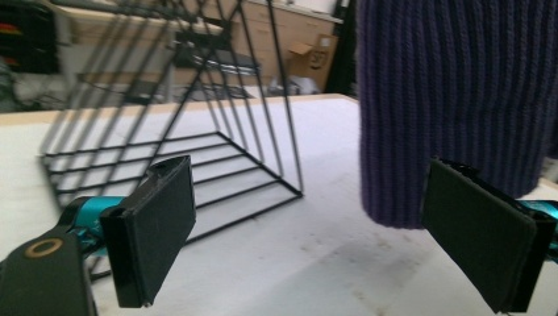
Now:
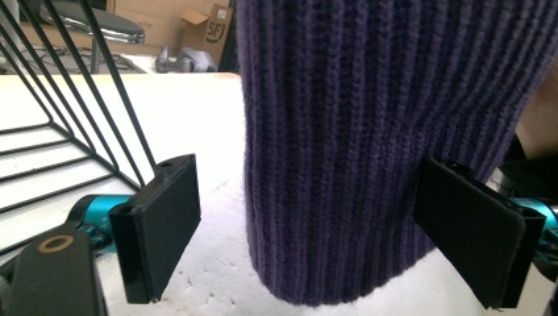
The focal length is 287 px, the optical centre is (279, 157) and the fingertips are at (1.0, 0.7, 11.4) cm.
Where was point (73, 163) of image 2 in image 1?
[231, 158]
